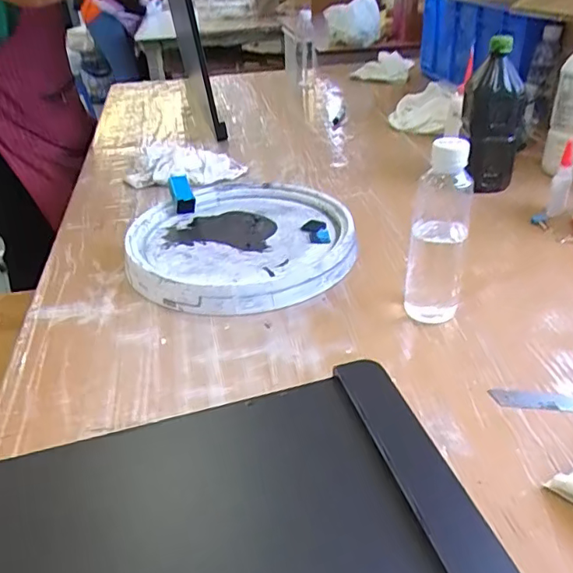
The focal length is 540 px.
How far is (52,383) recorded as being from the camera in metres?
0.520

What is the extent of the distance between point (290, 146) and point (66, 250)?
19.85 inches

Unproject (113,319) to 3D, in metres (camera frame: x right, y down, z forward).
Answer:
(-0.193, 0.037, 0.602)

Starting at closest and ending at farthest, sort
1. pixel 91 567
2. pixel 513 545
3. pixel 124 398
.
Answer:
pixel 513 545 → pixel 91 567 → pixel 124 398

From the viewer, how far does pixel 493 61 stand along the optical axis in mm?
772

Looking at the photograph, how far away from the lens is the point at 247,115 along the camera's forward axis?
1269 mm

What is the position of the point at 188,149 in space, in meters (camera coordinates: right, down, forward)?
(-0.170, -0.238, 0.942)

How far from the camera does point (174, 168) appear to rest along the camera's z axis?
2.916 feet

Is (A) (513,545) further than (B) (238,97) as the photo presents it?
No

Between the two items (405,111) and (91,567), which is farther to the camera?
(405,111)

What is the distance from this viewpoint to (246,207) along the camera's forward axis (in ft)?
2.608

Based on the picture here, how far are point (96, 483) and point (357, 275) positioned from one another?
0.371m

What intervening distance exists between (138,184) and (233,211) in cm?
23.0

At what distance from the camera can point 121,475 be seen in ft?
1.465

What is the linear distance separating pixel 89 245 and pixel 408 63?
49.96 inches

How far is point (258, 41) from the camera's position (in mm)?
2534

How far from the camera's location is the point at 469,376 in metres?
0.505

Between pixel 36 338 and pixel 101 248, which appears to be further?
pixel 101 248

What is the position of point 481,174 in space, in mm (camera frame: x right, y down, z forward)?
(295, -170, 818)

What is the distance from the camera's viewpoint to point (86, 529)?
1.429 feet

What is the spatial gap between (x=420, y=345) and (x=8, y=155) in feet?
3.374

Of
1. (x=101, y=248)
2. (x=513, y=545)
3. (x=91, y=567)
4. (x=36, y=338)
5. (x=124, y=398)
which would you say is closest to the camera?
(x=513, y=545)

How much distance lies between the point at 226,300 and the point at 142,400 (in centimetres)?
14.8
